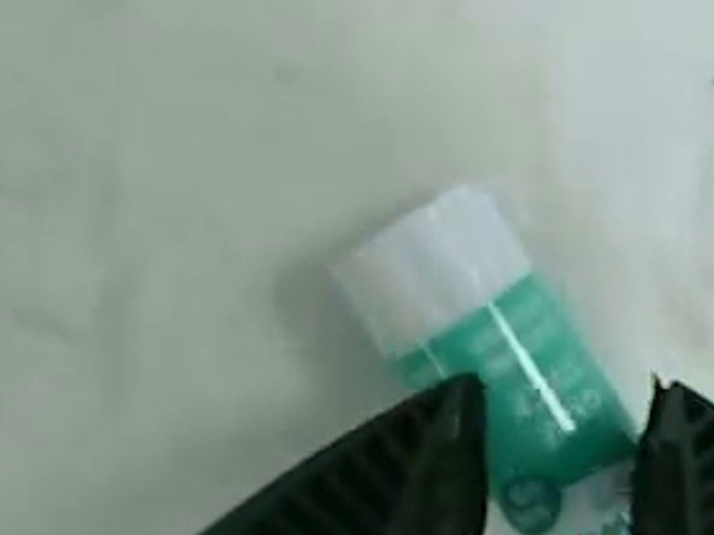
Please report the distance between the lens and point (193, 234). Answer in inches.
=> 6.2 in
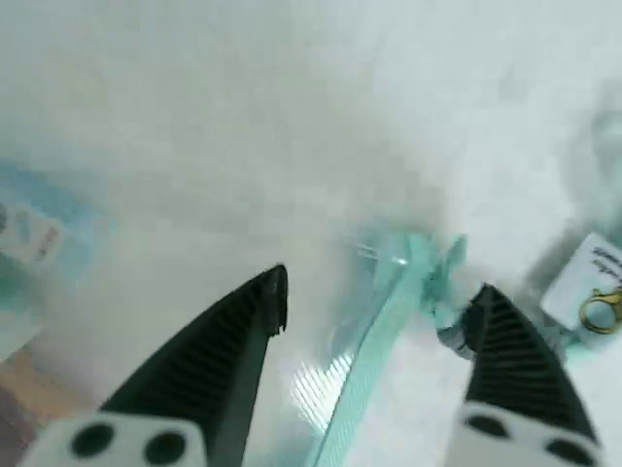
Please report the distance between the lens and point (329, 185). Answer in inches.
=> 5.8 in
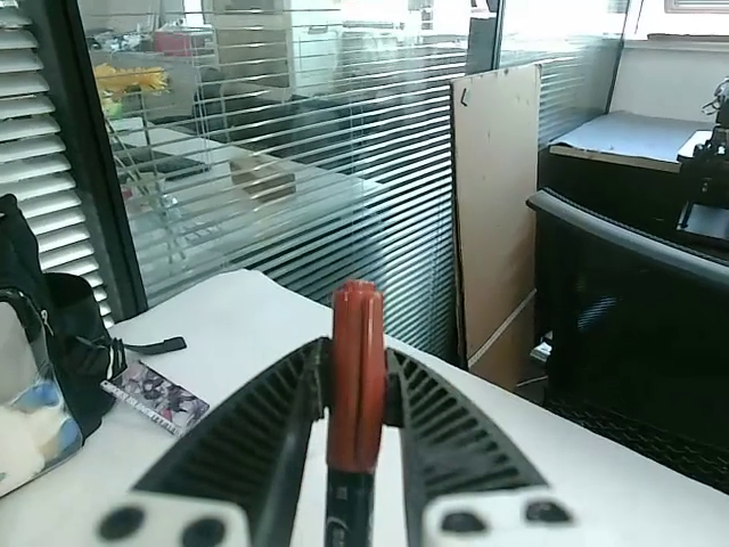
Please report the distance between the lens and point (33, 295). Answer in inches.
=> 17.6 in
